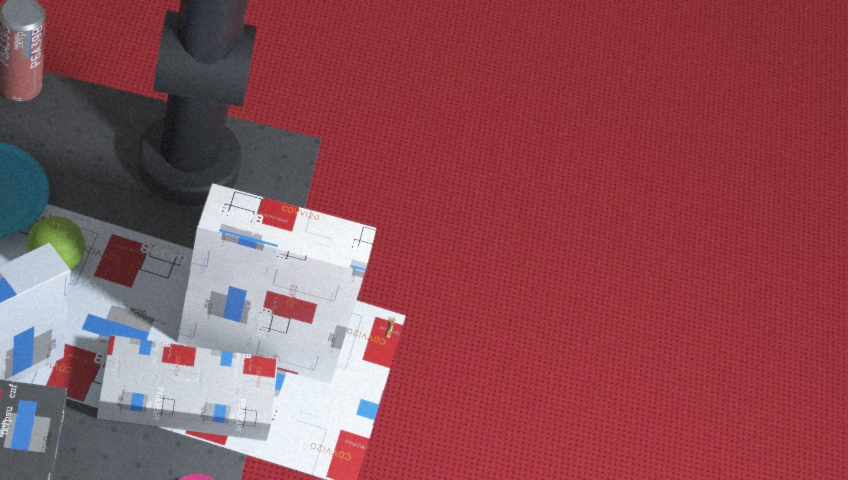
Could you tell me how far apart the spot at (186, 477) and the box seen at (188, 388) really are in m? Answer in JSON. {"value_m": 0.10}
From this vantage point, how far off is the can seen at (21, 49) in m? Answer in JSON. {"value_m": 2.12}
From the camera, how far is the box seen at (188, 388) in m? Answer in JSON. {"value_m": 1.97}
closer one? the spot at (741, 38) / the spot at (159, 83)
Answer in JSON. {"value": "spot at (159, 83)"}
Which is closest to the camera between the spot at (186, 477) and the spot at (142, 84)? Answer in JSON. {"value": "spot at (186, 477)"}
